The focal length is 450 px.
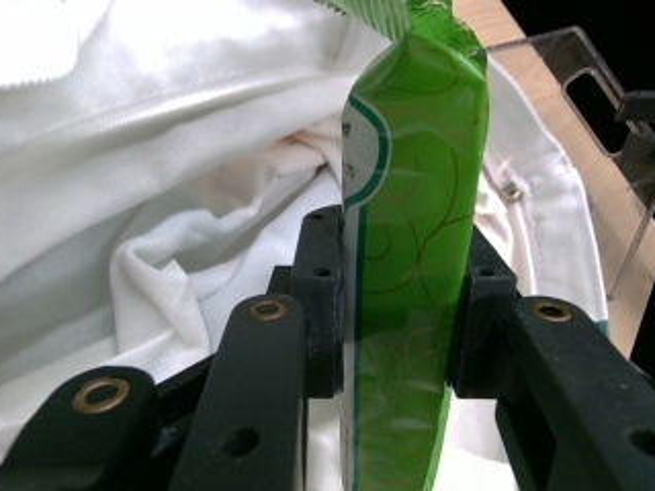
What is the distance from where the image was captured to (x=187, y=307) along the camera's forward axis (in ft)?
0.539

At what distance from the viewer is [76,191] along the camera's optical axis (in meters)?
0.140

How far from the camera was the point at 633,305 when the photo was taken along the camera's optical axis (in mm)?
399

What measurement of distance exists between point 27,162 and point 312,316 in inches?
3.84

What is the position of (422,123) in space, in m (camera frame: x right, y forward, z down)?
(0.015, 0.070, -0.019)

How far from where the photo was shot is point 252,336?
7.0 centimetres

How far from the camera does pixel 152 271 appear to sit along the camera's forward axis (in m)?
0.159

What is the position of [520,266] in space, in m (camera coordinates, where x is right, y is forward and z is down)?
(0.093, 0.208, 0.010)

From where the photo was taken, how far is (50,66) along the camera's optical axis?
0.097m

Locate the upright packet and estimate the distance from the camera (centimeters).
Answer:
[412, 236], 7.8 centimeters

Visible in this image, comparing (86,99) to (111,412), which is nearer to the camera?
(111,412)

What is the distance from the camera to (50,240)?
13.7cm

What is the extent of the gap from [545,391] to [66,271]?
6.04 inches

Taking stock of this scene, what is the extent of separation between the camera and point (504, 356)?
8.0 centimetres

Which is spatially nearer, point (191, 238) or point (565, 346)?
point (565, 346)

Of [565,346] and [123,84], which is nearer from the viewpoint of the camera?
[565,346]

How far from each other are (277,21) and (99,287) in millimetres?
115

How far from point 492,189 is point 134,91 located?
6.25 inches
